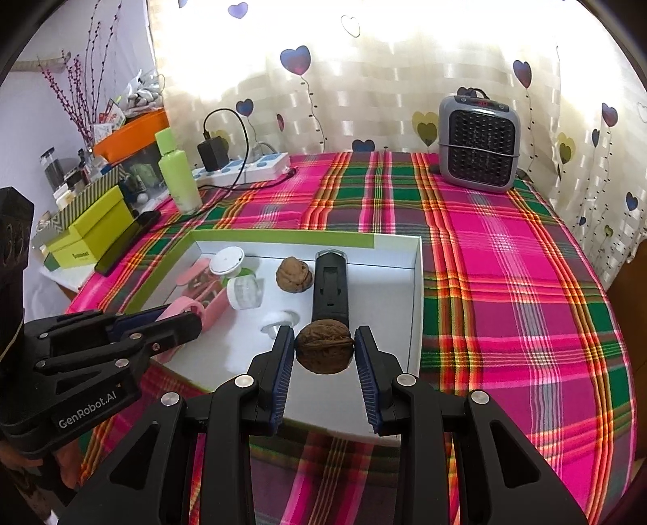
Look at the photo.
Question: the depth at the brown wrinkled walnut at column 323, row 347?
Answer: Depth: 0.114 meters.

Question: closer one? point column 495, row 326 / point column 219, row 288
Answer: Point column 495, row 326 is closer.

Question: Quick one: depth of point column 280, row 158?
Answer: Around 0.406 meters.

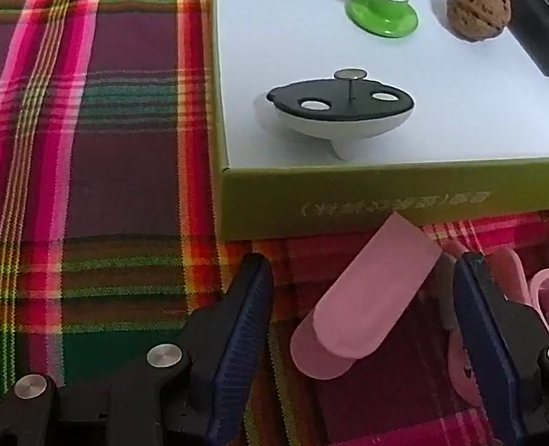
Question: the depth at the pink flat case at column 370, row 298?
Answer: Depth: 0.109 meters.

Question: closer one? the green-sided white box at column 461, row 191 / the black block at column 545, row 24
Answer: The green-sided white box is closer.

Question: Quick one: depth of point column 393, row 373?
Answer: Around 0.124 meters.

